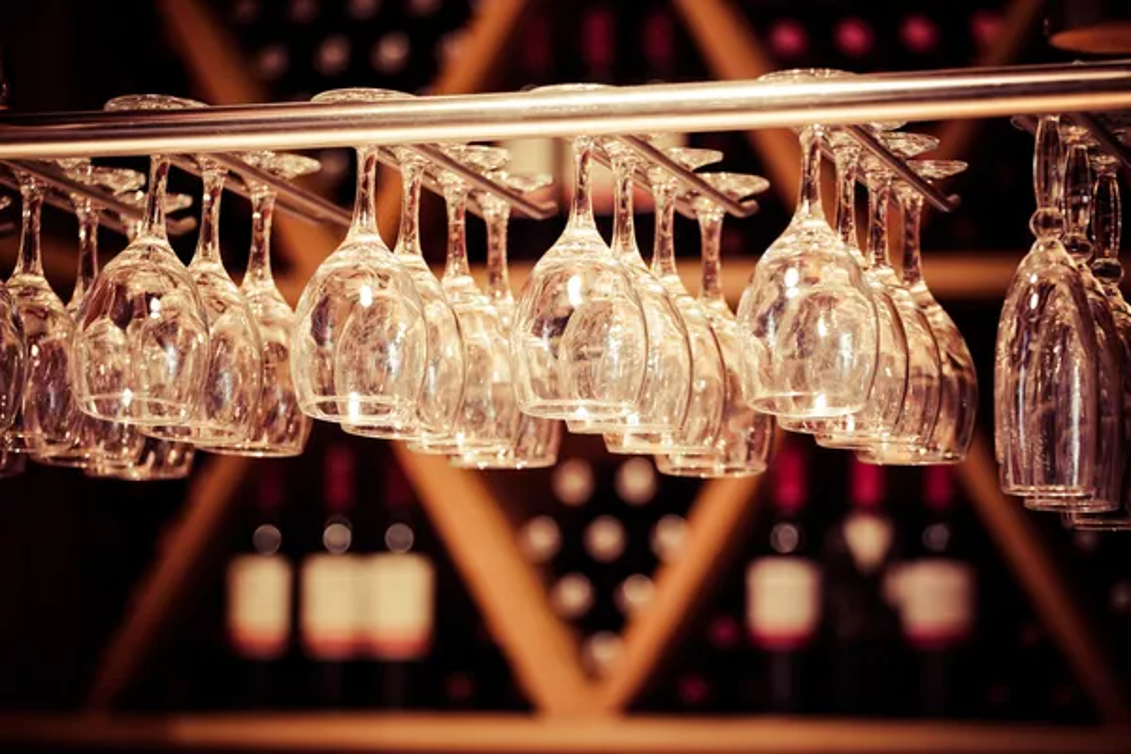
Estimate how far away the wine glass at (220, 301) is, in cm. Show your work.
Endpoints: (218, 165), (161, 439)
Actual span ≈ 17.3 cm
Span in pixels = √((218 − 161)² + (439 − 165)²) = 280 px
Focal length ≈ 2950 px
Distance = focal length × actual span / span in pixels = 2950 × 17.3 / 280 = 182.3 cm
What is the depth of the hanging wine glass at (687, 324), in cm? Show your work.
Endpoints: (662, 167), (651, 453)
Actual span ≈ 18.0 cm
Span in pixels = √((662 − 651)² + (453 − 167)²) = 286 px
Distance = focal length × actual span / span in pixels = 2950 × 18.0 / 286 = 185.7 cm
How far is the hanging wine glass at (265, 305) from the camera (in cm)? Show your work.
Endpoints: (295, 154), (259, 457)
Actual span ≈ 19.8 cm
Span in pixels = √((295 − 259)² + (457 − 154)²) = 305 px
Distance = focal length × actual span / span in pixels = 2950 × 19.8 / 305 = 191.5 cm
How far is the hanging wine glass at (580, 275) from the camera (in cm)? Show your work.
Endpoints: (580, 136), (580, 422)
Actual span ≈ 16.6 cm
Span in pixels = 422 − 136 = 286 px
Distance = focal length × actual span / span in pixels = 2950 × 16.6 / 286 = 171.2 cm
